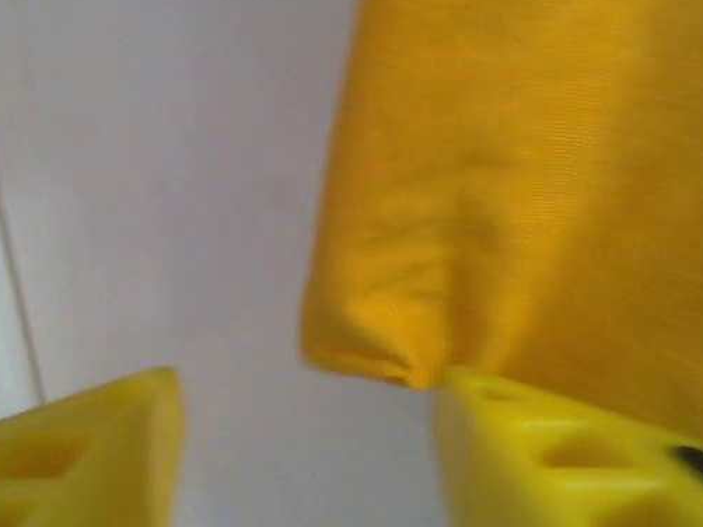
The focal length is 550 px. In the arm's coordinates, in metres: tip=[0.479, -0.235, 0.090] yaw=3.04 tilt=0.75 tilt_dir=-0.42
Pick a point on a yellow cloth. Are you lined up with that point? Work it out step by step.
Yellow cloth: at (531, 223)
Going straight down, the gripper lands at: (402, 330)
Offset right in the image ≈ 0.021 m
Offset up in the image ≈ 0.024 m
Image right, in the arm's axes = (cos(yaw), sin(yaw)) = (cos(3.04), sin(3.04)) = (-0.995, 0.101)
Image up, in the arm's axes = (-sin(yaw), cos(yaw)) = (-0.101, -0.995)
Move = offset right × image right + offset up × image up = 0.021 × (-0.995, 0.101) + 0.024 × (-0.101, -0.995) = (-0.023, -0.022) m
Goal = tip + move = (0.479, -0.235) + (-0.023, -0.022) = (0.456, -0.257) m
Length of the move = √((-0.023)² + (-0.022)²) = 0.032 m
Lined up (within 0.02 m)? 0.032 ≥ 0.02, so no
